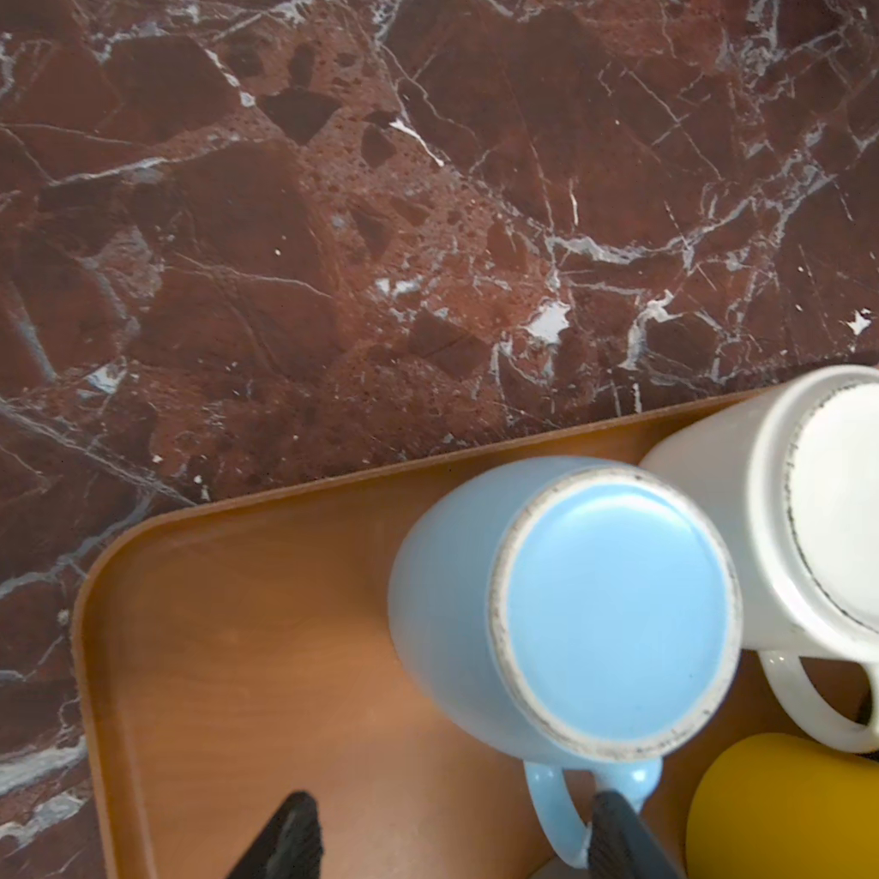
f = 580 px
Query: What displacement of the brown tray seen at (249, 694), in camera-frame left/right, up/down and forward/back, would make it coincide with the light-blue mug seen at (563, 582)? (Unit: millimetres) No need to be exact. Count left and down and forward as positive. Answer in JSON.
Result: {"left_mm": -95, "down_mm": -48, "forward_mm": -81}
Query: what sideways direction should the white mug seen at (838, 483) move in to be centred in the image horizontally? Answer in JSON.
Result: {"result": "left"}
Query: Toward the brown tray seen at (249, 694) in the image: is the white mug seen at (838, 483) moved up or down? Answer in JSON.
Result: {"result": "down"}
